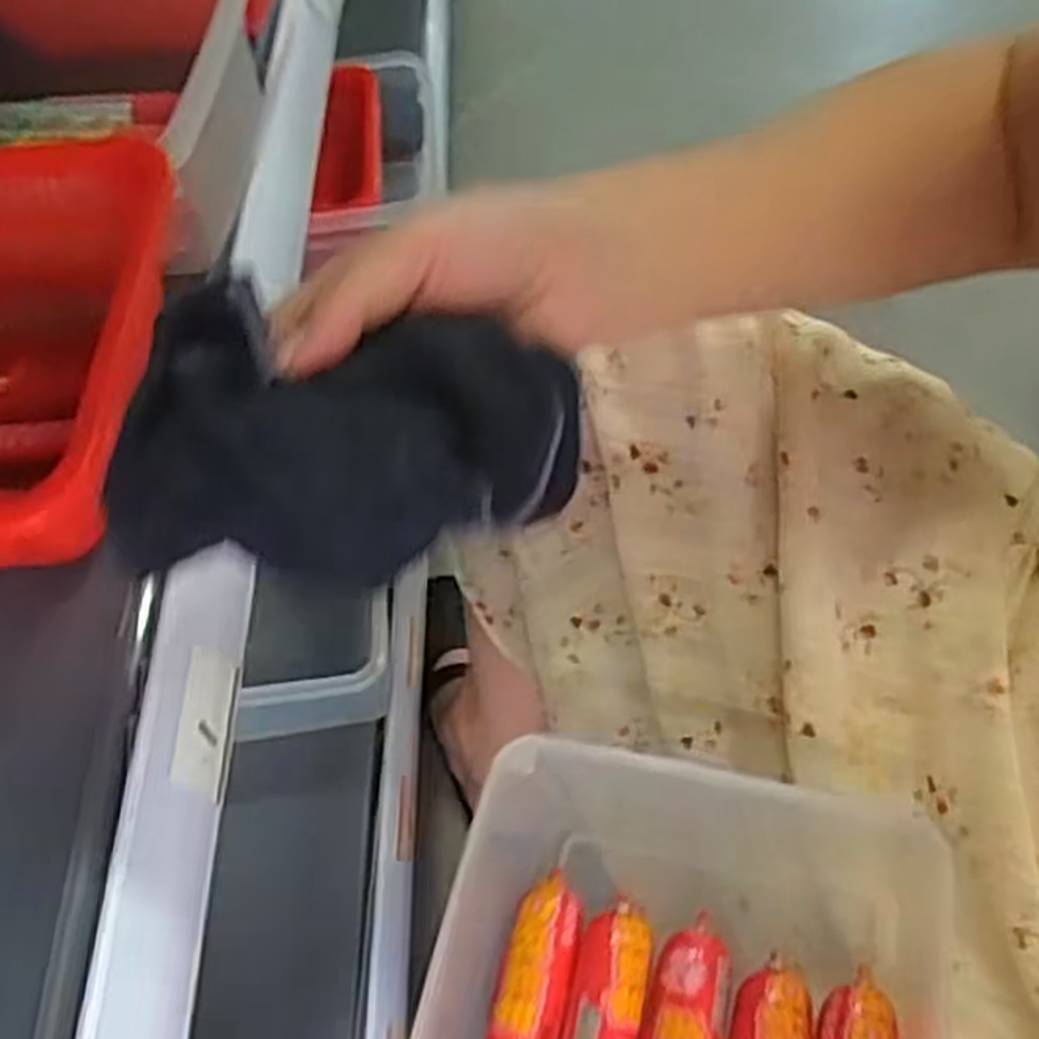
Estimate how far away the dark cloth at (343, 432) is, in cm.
31.7
